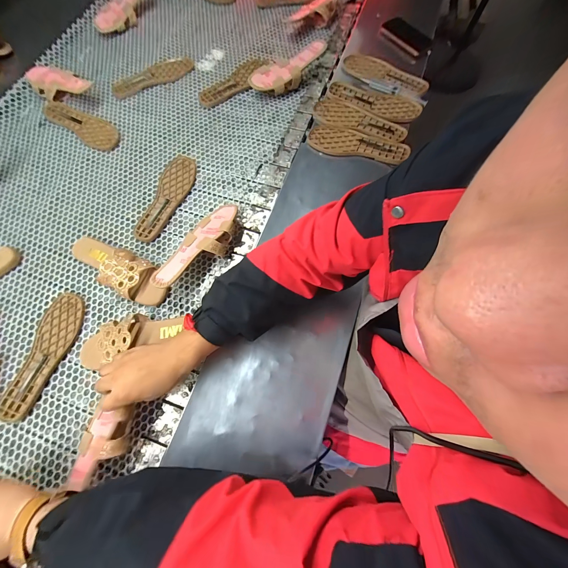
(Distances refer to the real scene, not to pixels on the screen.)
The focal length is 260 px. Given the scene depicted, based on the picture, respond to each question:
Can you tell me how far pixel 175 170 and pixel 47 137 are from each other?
1.292 ft

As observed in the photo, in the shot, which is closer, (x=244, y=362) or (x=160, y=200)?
(x=244, y=362)

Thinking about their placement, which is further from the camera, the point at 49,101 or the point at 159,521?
the point at 49,101

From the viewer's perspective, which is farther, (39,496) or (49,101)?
(49,101)

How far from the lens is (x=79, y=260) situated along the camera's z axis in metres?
0.564

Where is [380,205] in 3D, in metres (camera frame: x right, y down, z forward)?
(0.114, -0.093, 0.303)

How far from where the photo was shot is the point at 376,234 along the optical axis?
0.996 feet

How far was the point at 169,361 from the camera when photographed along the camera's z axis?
401 millimetres

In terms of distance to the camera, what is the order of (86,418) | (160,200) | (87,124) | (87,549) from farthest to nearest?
1. (87,124)
2. (160,200)
3. (86,418)
4. (87,549)

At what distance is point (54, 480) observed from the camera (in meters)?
0.447

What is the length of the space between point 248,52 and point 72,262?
0.800 metres

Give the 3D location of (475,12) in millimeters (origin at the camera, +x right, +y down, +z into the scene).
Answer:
(946, -1340, 1262)

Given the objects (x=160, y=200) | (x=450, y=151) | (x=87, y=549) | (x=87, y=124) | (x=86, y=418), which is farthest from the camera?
(x=87, y=124)

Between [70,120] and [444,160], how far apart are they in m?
0.934

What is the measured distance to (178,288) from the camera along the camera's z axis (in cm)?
55.1

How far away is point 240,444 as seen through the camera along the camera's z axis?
1.433 feet

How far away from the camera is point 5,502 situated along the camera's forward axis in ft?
1.056

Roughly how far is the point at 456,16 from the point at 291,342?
89.20 inches

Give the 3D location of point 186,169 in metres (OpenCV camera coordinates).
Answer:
(-0.247, -0.292, 0.649)

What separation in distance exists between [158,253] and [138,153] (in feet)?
0.996

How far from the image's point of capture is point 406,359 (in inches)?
10.99

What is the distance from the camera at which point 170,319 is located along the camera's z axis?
518 millimetres

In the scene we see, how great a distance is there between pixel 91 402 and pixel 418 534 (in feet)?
1.808
